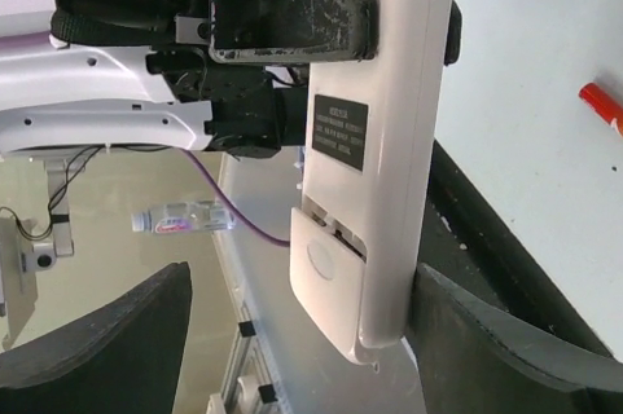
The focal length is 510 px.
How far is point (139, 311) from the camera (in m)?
0.100
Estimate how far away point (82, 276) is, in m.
1.498
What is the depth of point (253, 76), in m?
0.326
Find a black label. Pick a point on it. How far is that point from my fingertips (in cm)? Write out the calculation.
Where the fingertips would meet: pixel (298, 265), depth ≈ 14.9 cm
Black label: pixel (341, 120), depth ≈ 14.1 cm
Ahead = object depth - fingertip depth = 14.1 - 14.9 = -0.8 cm
Right of the fingertips ≈ 1.2 cm
Down from the fingertips ≈ -4.1 cm
Straight-line distance = √(ahead² + right² + down²) = √((-0.8)² + 1.2² + (-4.1)²) = 4.3 cm
